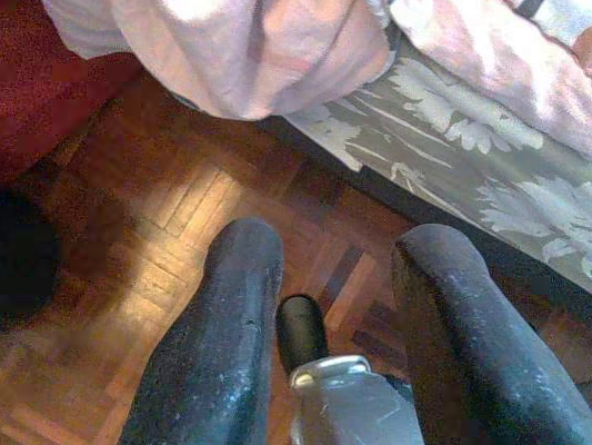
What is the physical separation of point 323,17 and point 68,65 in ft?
1.21

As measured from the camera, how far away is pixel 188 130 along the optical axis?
65.8 centimetres

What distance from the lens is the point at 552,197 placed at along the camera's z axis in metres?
0.30

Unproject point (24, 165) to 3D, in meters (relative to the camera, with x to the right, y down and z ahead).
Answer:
(-0.363, -0.076, 0.598)

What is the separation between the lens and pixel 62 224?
2.140ft

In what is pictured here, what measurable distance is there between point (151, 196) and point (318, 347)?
1.064 feet

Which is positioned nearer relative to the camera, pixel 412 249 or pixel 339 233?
pixel 412 249

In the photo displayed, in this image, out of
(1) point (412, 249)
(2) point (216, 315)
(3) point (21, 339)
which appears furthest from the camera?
(3) point (21, 339)

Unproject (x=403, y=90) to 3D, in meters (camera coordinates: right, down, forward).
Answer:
(0.068, -0.084, 0.283)

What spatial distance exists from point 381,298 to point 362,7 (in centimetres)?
49.2

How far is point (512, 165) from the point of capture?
0.30 metres

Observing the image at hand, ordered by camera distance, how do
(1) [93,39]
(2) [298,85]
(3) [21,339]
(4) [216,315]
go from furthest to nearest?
(3) [21,339] → (1) [93,39] → (2) [298,85] → (4) [216,315]

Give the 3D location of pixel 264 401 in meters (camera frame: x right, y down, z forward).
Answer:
(-0.005, 0.026, 0.065)

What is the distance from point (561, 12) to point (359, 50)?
10.2cm

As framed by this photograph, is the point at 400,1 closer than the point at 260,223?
No

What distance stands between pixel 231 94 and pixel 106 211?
1.435 ft

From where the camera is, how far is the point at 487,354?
0.06m

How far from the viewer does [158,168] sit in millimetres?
658

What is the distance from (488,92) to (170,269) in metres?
0.52

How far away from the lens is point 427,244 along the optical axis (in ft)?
0.29

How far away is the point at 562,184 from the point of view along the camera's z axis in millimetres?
284

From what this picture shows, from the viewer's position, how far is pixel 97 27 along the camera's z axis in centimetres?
36.2

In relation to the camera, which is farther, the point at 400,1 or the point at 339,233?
the point at 339,233
